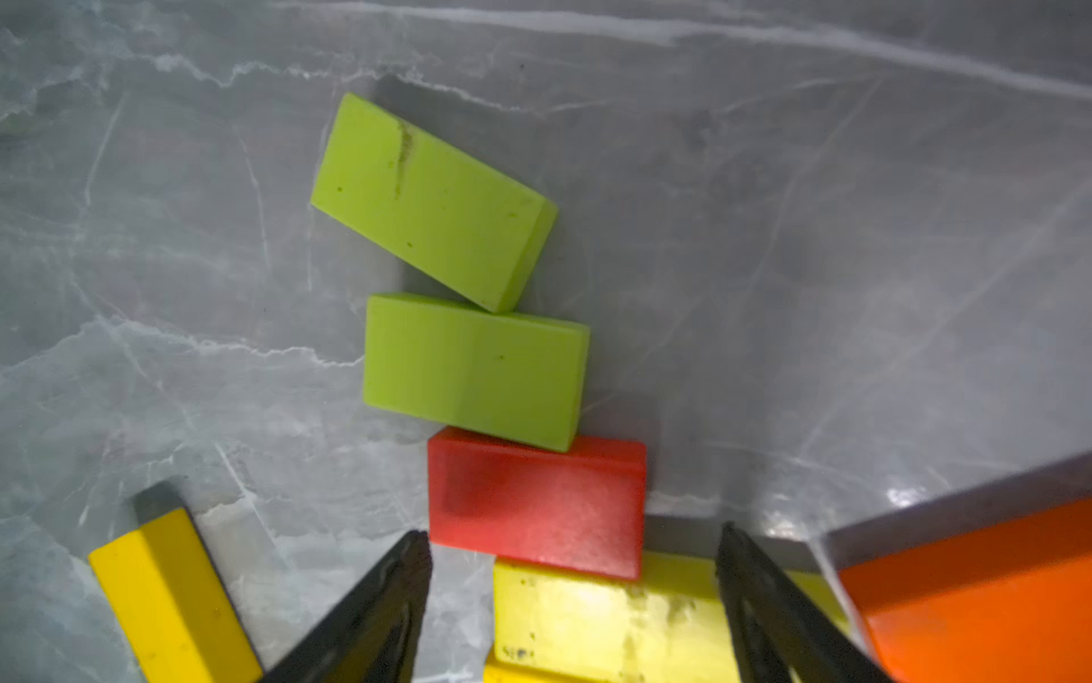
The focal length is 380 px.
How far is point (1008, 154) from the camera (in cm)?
8.5
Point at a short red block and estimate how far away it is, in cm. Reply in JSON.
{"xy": [536, 502], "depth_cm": 10.2}
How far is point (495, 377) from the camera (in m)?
0.10
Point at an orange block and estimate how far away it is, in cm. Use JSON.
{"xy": [975, 591], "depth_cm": 8.4}
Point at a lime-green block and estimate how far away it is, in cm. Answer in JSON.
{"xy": [474, 369], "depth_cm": 10.3}
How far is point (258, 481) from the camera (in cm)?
13.8
